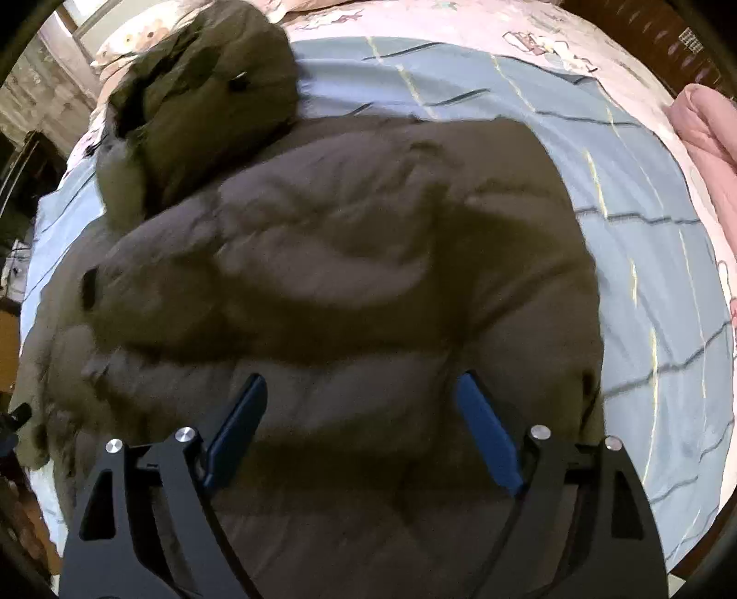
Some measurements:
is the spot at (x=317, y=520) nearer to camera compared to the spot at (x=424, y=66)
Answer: yes
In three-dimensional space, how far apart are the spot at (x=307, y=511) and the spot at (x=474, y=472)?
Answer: approx. 0.097 m
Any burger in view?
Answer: no
